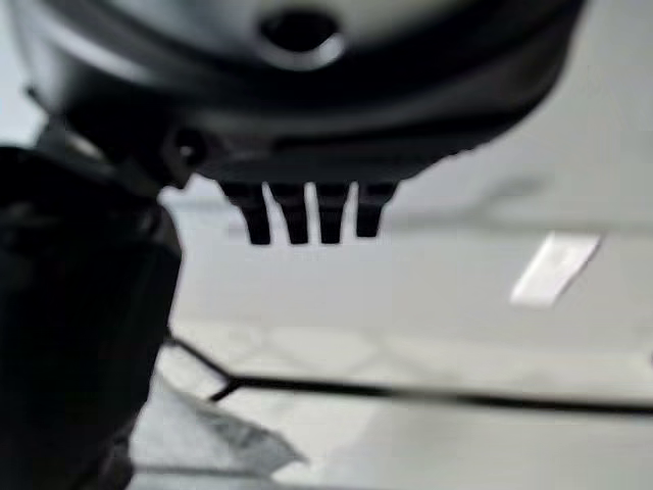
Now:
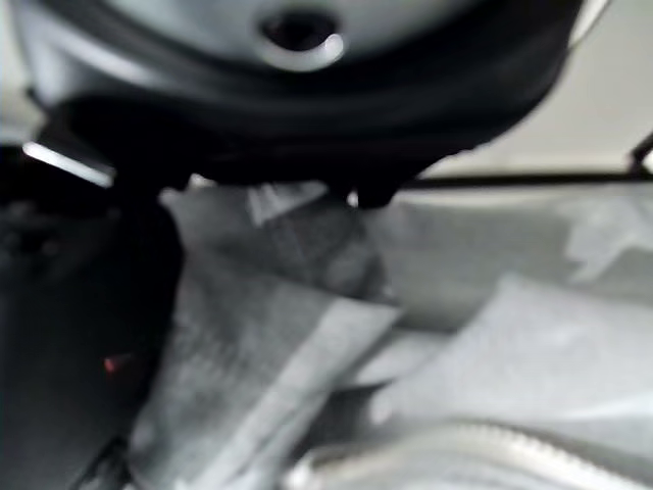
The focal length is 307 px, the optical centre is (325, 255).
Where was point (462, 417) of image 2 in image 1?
out of view
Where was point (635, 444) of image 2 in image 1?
out of view
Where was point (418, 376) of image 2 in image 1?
out of view
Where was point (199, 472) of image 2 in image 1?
out of view
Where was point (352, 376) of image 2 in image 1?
out of view
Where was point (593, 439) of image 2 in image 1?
out of view
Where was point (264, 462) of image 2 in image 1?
out of view
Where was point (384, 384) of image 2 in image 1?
out of view
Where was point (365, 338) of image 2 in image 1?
out of view
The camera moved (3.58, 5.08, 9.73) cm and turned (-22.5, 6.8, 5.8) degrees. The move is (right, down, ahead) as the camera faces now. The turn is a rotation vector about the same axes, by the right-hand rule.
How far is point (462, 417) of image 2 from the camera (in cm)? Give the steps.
Same point in image 1: out of view, so can't triangulate
Depth by eye: about 7.3 cm
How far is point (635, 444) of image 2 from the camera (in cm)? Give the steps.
Same point in image 1: out of view, so can't triangulate
Depth by eye: about 6.9 cm
